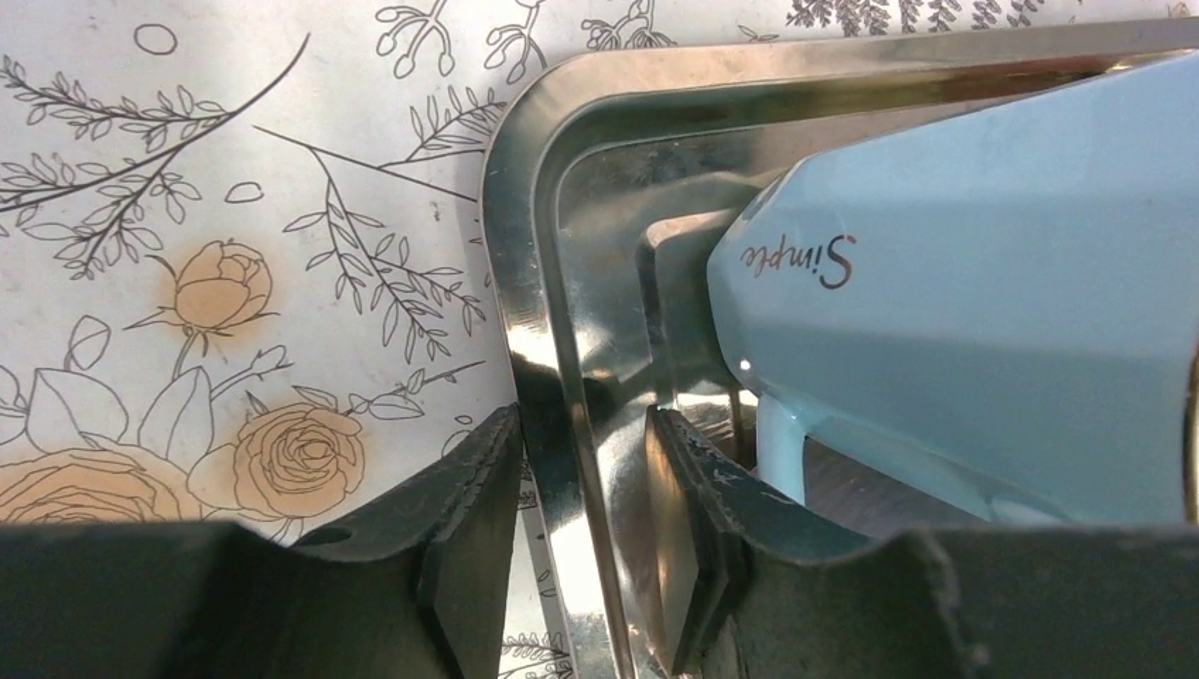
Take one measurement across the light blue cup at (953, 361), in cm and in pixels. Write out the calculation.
Real span ≈ 6.7 cm
Opposite edges: (953, 119), (953, 504)
Span in the image = 504 - 119 = 385 px
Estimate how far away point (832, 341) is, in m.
0.118
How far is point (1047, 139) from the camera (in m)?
0.085
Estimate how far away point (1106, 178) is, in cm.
7.5
